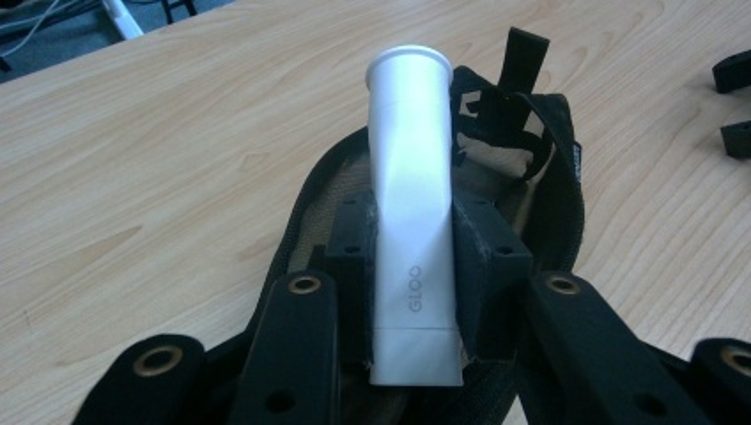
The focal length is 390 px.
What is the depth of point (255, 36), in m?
0.323
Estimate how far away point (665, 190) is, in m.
0.226
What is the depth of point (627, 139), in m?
0.251
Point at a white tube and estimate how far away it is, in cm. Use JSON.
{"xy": [415, 332], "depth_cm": 9.1}
